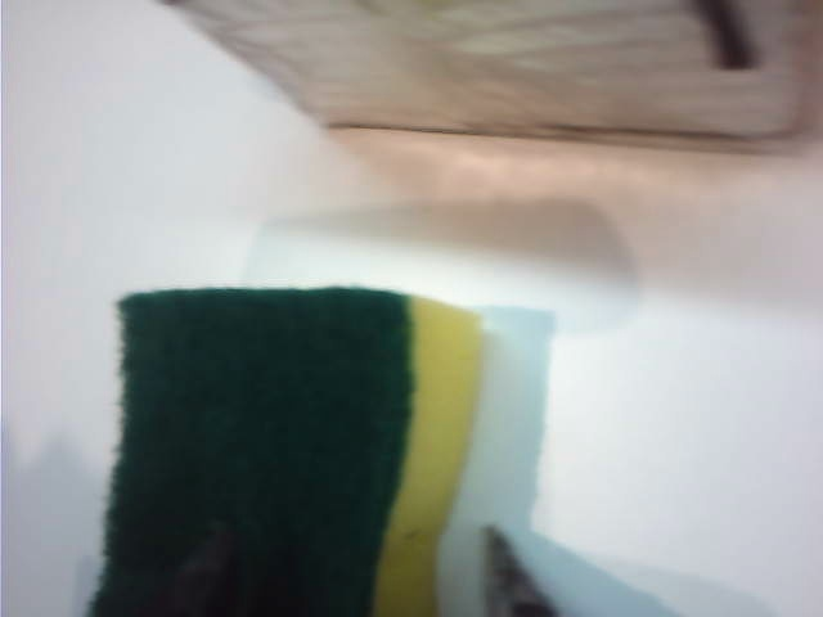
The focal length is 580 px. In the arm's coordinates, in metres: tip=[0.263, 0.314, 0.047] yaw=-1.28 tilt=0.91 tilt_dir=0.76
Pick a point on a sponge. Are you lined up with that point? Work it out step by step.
Sponge: pixel (277, 450)
Going straight down, the gripper lands at: (364, 534)
Offset right in the picture ≈ -0.012 m
Offset up in the picture ≈ 0.014 m
Picture right, in the arm's axes = (cos(yaw), sin(yaw)) = (cos(-1.28), sin(-1.28)) = (0.287, -0.958)
Picture up, in the arm's axes = (-sin(yaw), cos(yaw)) = (0.958, 0.287)
Move = offset right * picture right + offset up * picture up = -0.012 * (0.287, -0.958) + 0.014 * (0.958, 0.287) = (0.010, 0.016) m
Goal = tip + move = (0.263, 0.314) + (0.010, 0.016) = (0.273, 0.330) m
Length of the move = sqrt(0.010^2 + 0.016^2) = 0.019 m
Lined up (within 0.02 m)? 0.019 < 0.02, so yes
